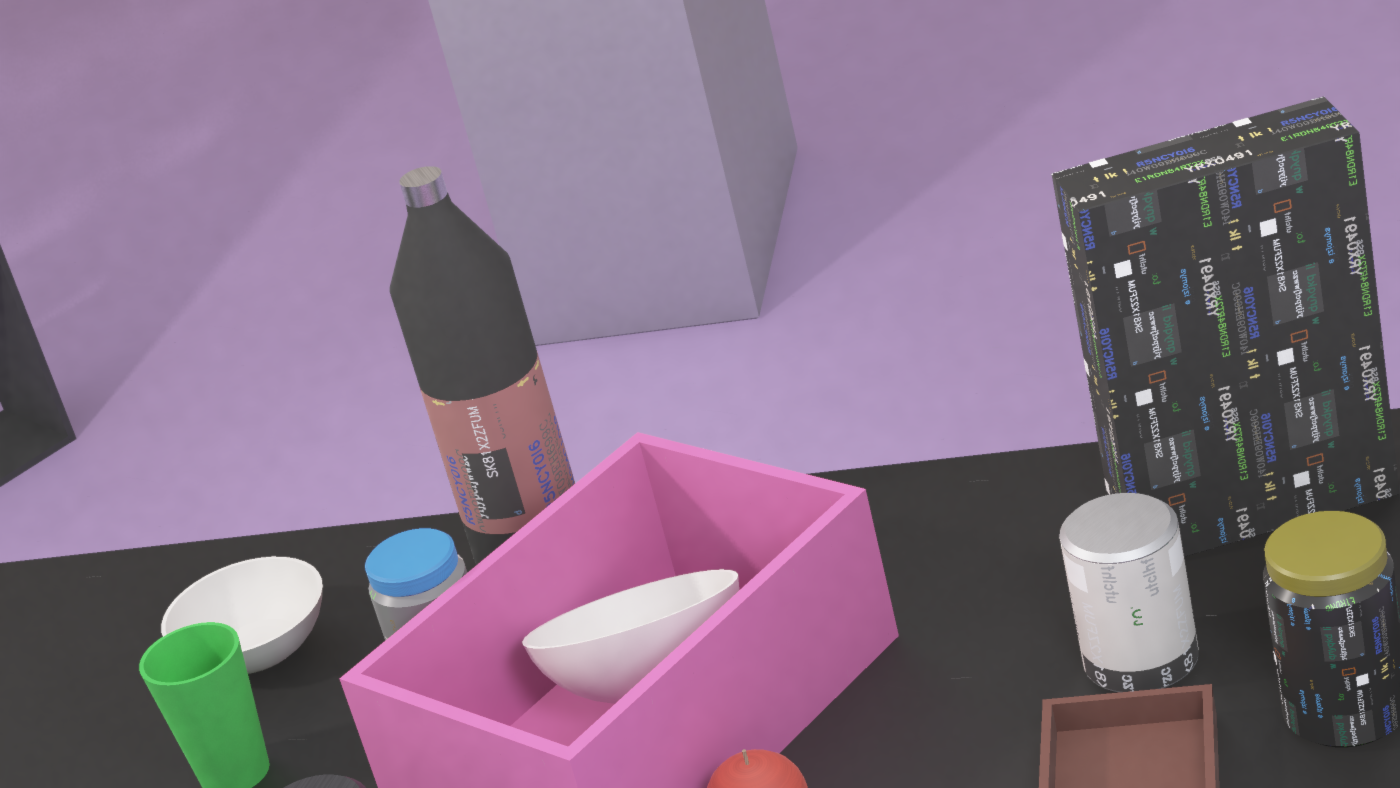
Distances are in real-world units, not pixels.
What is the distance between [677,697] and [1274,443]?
448 millimetres

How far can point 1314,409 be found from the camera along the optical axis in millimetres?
1856

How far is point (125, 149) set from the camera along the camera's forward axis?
14.772 ft

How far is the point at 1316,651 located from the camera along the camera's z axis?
1.653 meters

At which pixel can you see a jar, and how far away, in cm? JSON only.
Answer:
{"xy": [1334, 628], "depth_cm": 164.0}

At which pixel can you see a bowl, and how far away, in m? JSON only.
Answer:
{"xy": [629, 649], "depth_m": 1.784}

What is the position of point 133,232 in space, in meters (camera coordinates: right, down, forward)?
(-0.853, -0.243, 4.219)

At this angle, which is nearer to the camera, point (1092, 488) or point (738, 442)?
point (1092, 488)

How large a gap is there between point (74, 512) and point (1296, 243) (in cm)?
210.6

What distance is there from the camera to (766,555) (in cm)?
191.9

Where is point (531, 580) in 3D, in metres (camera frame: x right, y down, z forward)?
(-0.113, 0.125, 1.883)

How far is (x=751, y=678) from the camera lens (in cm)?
177.1

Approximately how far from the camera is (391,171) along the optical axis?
420.3 cm

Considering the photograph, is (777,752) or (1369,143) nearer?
(777,752)

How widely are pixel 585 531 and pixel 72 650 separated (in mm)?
445

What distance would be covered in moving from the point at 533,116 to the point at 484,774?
1.825 m

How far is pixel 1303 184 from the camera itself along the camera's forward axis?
1.774 meters

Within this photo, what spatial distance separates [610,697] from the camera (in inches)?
71.65

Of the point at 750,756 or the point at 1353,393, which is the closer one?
the point at 750,756
